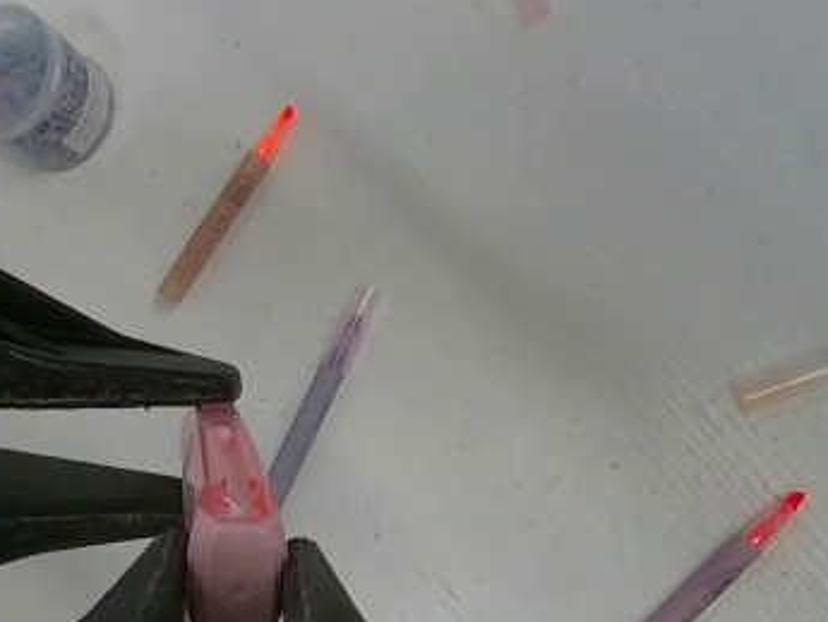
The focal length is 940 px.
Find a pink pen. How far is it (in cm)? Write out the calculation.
Location: (238, 551)
Opposite edges: (188, 530), (282, 528)
Span in the image = sqrt((282 - 188)**2 + (530 - 528)**2) = 94 px
True span ~ 1.3 cm
Depth = focal length * true span / span in the image = 940 * 1.3 / 94 = 13.0 cm
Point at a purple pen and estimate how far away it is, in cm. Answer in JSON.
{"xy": [745, 546], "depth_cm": 34.7}
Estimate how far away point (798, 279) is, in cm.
35.1
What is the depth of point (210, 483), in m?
0.149
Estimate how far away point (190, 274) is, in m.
0.432
